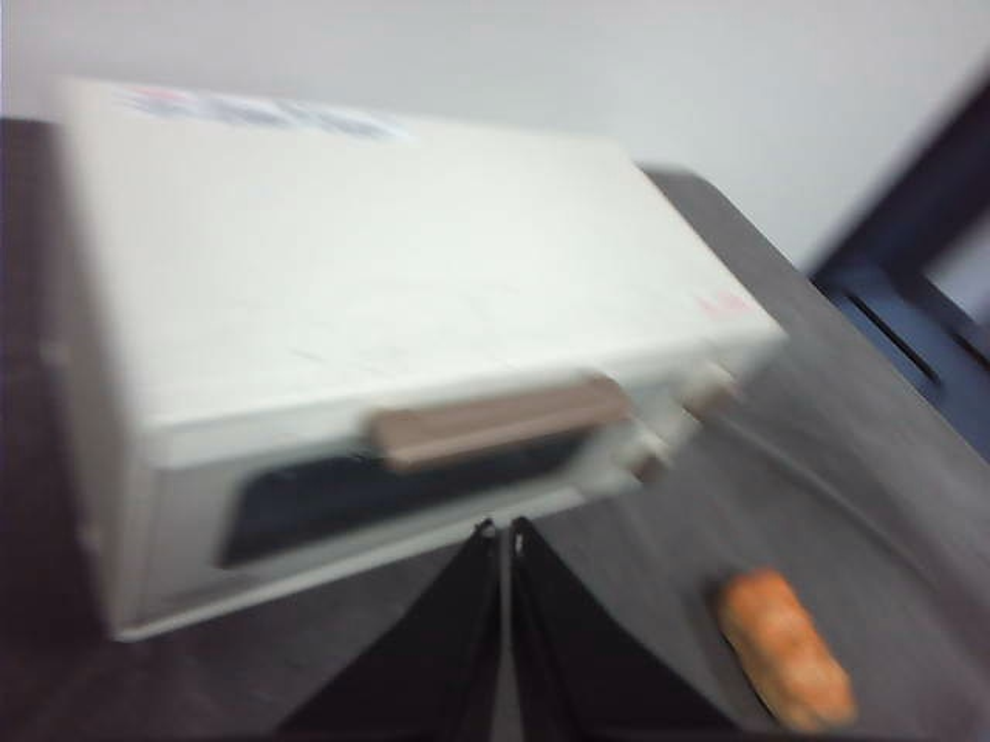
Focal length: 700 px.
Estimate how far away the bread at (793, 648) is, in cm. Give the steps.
Physical span ~ 6.2 cm
Opposite edges: (746, 678), (819, 632)
Span in pixels = sqrt((819 - 746)**2 + (678 - 632)**2) = 86 px
Distance from the camera = focal length * physical span / span in pixels = 700 * 6.2 / 86 = 50.5 cm
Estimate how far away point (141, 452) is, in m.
0.236
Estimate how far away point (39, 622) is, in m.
0.354
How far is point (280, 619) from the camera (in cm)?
40.2
